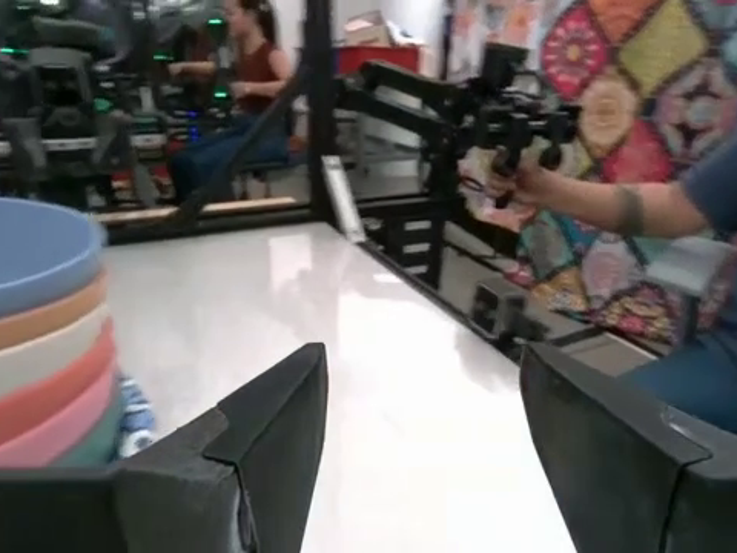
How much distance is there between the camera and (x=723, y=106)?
148.5 cm

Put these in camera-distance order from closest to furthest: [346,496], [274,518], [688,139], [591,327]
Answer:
[274,518], [346,496], [688,139], [591,327]

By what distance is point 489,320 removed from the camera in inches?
16.97

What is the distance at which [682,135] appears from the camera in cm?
159.8

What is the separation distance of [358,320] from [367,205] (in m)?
0.343

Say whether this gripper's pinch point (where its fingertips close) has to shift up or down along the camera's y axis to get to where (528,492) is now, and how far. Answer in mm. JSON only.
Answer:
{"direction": "down", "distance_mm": 106}

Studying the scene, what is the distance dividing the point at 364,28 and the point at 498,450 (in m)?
2.978

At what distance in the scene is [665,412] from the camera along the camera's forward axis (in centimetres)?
7.1

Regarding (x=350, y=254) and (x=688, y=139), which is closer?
(x=350, y=254)

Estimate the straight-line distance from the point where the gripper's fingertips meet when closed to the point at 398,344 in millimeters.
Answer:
337

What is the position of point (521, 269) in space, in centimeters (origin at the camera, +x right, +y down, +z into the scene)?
(71.6, -3.2, 231.7)

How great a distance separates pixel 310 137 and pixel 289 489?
0.710 metres

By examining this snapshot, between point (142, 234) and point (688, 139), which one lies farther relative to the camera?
point (688, 139)

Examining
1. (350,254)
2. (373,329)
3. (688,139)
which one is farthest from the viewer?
(688,139)

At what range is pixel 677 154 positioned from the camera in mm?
1620

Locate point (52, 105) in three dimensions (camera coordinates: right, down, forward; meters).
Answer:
(-0.321, -0.174, 0.507)

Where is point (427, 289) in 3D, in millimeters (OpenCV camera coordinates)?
(64, 14, 536)

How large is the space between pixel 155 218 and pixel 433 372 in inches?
19.43

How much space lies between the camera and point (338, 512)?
274 millimetres

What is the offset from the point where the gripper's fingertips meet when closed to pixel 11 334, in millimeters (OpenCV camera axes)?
(-148, 2, 81)

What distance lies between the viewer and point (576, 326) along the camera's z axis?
79.57 inches

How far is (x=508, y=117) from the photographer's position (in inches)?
21.85

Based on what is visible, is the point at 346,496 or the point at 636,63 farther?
the point at 636,63

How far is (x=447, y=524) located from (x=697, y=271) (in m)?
0.684

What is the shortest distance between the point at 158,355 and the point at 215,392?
0.079m

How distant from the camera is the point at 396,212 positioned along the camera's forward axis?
811mm

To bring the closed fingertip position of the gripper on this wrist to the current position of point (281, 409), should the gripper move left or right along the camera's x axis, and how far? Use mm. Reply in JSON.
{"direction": "left", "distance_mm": 25}
